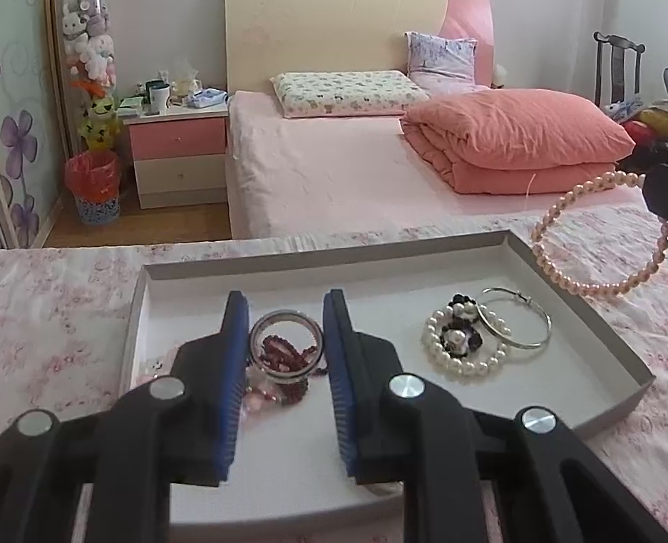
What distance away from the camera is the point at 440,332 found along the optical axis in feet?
1.045

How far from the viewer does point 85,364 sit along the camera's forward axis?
0.270 metres

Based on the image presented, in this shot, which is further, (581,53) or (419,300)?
(581,53)

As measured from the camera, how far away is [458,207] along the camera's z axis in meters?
1.176

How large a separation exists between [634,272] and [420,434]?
0.451m

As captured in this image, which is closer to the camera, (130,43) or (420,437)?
(420,437)

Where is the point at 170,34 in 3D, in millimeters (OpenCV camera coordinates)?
(-790, -1138, 1797)

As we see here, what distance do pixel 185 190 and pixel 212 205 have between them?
0.474ft

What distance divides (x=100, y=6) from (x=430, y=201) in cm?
164.2

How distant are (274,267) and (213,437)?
27.3 centimetres

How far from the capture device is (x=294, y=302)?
342 mm

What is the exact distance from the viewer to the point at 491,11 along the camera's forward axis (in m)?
2.142

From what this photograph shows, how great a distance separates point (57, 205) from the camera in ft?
5.914

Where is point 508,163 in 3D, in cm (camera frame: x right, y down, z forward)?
(50.5, -29.0, 115.5)

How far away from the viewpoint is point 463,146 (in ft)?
3.846

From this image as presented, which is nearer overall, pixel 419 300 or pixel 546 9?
pixel 419 300

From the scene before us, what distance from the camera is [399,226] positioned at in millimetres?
1083

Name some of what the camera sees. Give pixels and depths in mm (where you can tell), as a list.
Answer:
- pink bed (360,167): 1348 mm
- silver bangle (516,317)
- nightstand (177,153): 1809 mm
- dark red bead bracelet (285,352)
- red bin (93,185): 1666 mm
- shallow white tray (602,339): 287 mm
